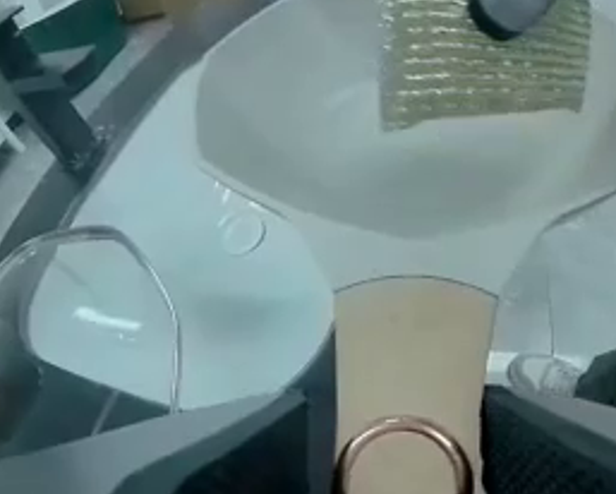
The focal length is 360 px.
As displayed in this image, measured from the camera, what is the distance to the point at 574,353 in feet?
2.520

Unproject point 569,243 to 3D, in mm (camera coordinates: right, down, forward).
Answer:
(788, 0, 919)

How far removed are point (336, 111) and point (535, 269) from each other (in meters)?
0.909

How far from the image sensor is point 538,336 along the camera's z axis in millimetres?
824

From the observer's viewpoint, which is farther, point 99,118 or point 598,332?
point 598,332

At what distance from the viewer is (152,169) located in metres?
0.437

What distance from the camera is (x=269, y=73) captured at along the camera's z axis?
0.872 feet

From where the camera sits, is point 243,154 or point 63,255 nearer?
point 243,154

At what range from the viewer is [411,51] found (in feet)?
0.367

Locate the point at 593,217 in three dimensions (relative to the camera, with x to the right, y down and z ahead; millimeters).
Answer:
(910, -87, 933)

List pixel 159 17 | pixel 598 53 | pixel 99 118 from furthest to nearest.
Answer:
pixel 159 17 > pixel 99 118 > pixel 598 53

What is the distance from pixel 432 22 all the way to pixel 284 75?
0.611 ft

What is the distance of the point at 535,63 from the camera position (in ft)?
0.382

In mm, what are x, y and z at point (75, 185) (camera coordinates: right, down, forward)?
(-259, -62, 386)

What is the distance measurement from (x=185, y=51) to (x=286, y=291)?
0.386 meters

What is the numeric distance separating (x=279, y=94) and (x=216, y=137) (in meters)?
0.085

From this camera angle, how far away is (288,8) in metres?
0.275

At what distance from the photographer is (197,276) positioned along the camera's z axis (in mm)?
454

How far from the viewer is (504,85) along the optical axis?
119 millimetres

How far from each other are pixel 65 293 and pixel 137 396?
5.72 inches

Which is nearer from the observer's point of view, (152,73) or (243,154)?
(243,154)

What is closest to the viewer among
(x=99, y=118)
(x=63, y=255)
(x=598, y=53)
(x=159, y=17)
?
(x=598, y=53)

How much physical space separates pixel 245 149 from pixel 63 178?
0.296 metres
